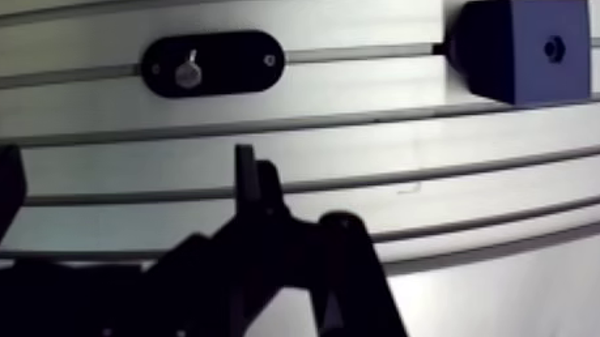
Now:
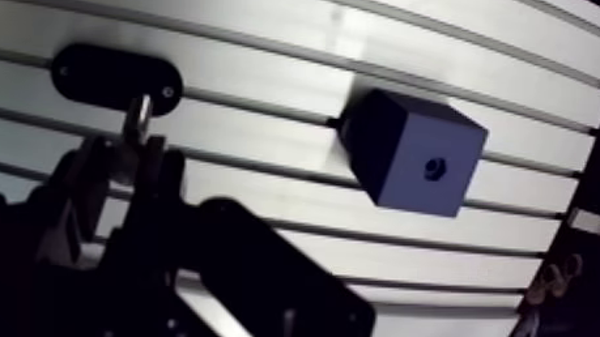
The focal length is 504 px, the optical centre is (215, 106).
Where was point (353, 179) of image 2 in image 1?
[478, 102]
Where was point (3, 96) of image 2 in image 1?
[95, 118]
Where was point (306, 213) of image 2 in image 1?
[444, 154]
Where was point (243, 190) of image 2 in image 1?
[373, 147]
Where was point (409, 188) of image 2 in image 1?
[540, 78]
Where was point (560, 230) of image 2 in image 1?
out of view
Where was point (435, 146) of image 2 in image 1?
[547, 27]
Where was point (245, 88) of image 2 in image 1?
[343, 37]
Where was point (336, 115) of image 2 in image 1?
[440, 40]
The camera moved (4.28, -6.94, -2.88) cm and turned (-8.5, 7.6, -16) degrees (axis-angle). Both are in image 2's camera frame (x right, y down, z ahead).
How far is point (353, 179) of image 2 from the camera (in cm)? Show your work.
Match in image 1: (478, 102)
Lens distortion: too large to triangulate
Depth ≈ 42.6 cm
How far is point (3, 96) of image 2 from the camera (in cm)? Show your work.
Match in image 1: (95, 118)
Lens distortion: too large to triangulate
Depth ≈ 38.8 cm
